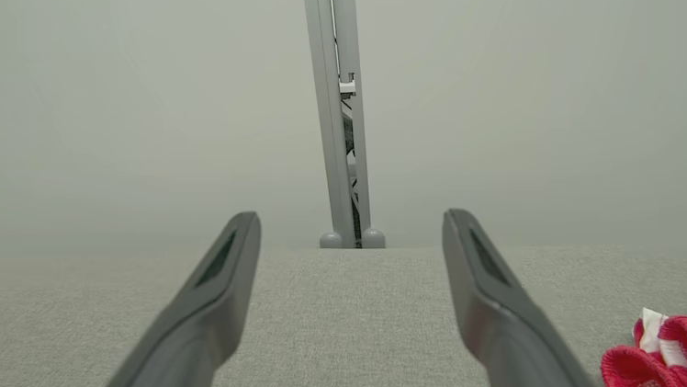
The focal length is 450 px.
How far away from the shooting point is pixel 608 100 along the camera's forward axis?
63.0 cm

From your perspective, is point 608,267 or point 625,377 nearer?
point 625,377

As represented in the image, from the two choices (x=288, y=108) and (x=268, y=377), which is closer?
(x=268, y=377)

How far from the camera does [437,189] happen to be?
0.725m

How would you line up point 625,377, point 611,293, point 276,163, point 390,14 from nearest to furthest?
1. point 625,377
2. point 611,293
3. point 390,14
4. point 276,163

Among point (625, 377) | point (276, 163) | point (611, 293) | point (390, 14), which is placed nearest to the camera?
point (625, 377)

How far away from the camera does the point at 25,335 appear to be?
387 mm

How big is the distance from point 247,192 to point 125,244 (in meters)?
0.249

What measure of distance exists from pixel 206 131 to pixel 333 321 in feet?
1.490

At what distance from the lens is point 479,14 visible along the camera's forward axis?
1.983 feet

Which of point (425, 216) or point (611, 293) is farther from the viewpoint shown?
point (425, 216)

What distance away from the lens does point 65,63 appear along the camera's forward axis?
68.8 cm

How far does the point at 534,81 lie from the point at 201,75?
492 mm

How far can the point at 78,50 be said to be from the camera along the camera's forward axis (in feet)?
2.225

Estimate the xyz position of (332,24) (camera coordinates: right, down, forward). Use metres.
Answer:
(-0.016, -0.246, 0.641)

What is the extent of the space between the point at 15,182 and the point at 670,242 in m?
1.087

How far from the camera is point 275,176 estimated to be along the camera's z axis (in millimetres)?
739

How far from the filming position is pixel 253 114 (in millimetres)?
698

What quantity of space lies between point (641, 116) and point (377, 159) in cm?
38.3

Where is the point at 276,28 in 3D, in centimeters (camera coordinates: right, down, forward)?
(-9.7, -24.0, 64.2)

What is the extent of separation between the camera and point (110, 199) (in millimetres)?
783

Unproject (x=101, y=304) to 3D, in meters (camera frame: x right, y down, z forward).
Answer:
(-0.219, 0.100, 0.421)

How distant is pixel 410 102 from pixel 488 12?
165 mm
